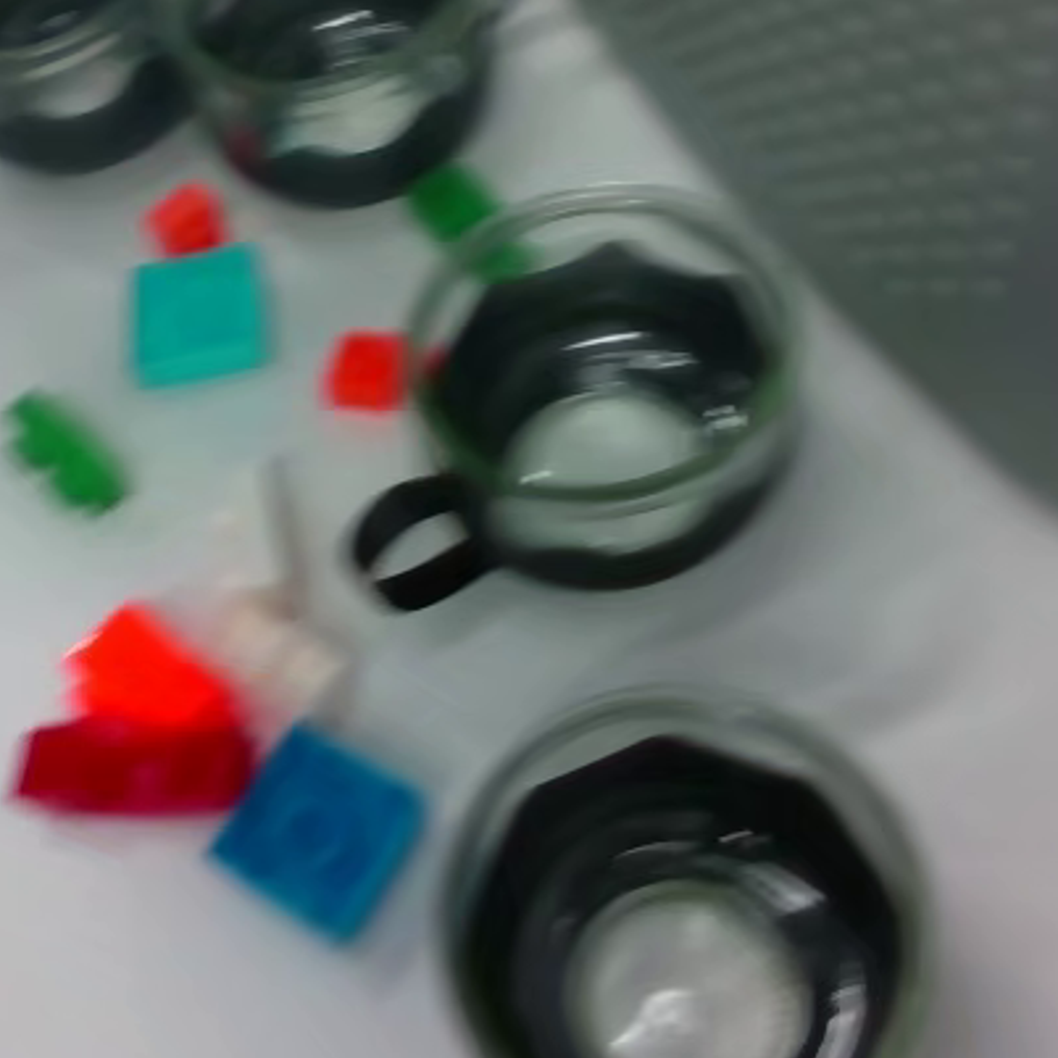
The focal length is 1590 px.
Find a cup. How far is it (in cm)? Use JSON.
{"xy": [330, 11], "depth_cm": 41.3}
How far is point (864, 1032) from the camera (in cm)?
25.7
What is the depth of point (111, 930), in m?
0.309
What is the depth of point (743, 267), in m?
0.313
